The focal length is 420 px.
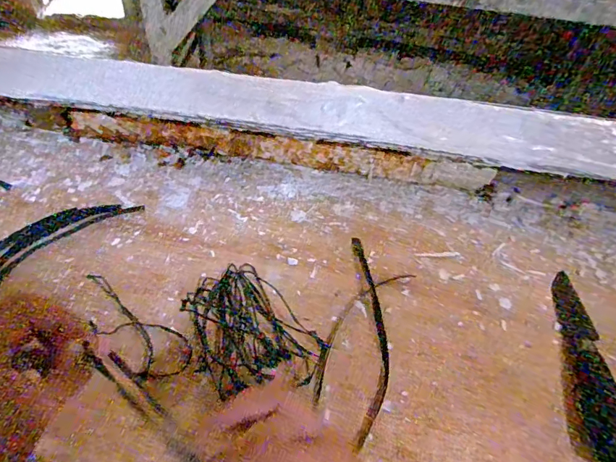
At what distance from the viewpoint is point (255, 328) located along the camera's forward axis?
15.93 inches

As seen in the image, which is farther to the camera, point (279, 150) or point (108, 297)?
point (279, 150)

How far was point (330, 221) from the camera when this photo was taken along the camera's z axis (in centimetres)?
51.4

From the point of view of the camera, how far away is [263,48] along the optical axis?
1.47m

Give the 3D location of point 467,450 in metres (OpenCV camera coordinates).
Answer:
(0.129, 0.181, 0.374)

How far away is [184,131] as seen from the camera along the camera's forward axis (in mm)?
541

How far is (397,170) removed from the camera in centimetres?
55.3

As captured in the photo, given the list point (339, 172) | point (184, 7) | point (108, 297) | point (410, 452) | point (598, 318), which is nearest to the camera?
point (410, 452)

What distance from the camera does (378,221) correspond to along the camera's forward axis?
0.53 m

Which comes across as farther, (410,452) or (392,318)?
(392,318)

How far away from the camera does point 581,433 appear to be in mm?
393

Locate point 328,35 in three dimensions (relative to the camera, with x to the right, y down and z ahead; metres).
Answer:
(0.060, -0.643, 1.382)

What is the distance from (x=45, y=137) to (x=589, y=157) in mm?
709

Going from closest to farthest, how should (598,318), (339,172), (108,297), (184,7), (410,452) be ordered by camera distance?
(410,452) → (108,297) → (598,318) → (339,172) → (184,7)

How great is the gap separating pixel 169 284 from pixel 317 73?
1230mm

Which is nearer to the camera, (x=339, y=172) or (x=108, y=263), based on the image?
(x=108, y=263)

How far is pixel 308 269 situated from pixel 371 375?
0.419 ft

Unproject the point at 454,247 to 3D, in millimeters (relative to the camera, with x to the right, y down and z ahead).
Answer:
(168, 18, 516)

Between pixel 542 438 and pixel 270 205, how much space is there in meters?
0.35

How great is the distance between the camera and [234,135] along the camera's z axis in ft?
1.75

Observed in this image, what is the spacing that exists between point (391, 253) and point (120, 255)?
0.992ft

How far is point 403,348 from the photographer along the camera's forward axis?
1.367 ft

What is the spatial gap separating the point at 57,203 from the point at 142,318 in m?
0.20
